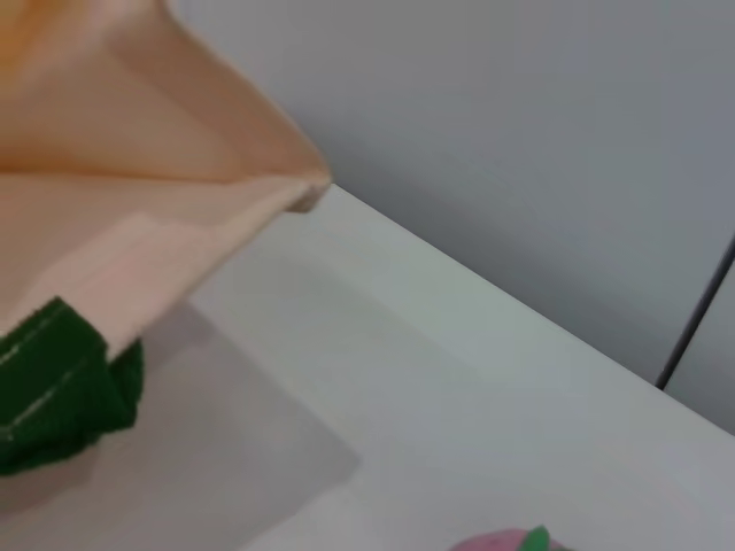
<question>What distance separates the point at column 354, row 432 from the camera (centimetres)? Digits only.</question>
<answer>30.0</answer>
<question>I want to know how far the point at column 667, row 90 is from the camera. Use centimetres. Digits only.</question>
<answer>31.3</answer>
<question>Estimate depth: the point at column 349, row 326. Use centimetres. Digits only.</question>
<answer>35.4</answer>
